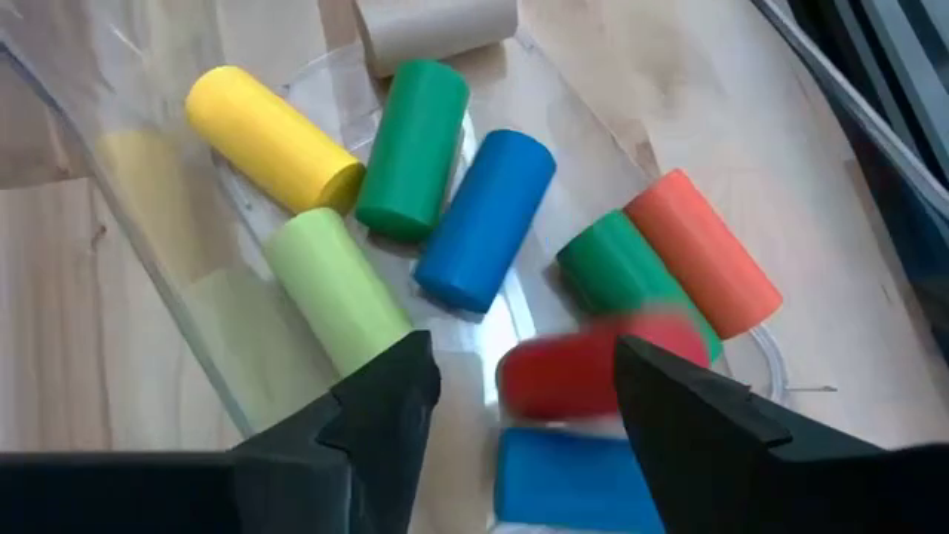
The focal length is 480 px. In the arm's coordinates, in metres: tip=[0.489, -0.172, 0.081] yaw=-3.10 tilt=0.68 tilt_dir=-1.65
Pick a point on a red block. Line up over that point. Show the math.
Red block: at (589, 376)
Where the gripper would land: (495, 378)
Error right in the picture ~ 0.023 m
Error up in the picture ~ -0.003 m
Picture right, in the arm's axes = (cos(yaw), sin(yaw)) = (cos(-3.10), sin(-3.10)) = (-0.999, -0.042)
Picture up, in the arm's axes = (-sin(yaw), cos(yaw)) = (0.042, -0.999)
Move = error right * picture right + error up * picture up = 0.023 * (-0.999, -0.042) + (-0.003) * (0.042, -0.999) = (-0.023, 0.002) m
Goal = tip + move = (0.489, -0.172) + (-0.023, 0.002) = (0.466, -0.170) m
Length of the move = sqrt((-0.023)**2 + 0.002**2) = 0.023 m
Lined up before the move (within 0.02 m)? 0.023 >= 0.02, so no
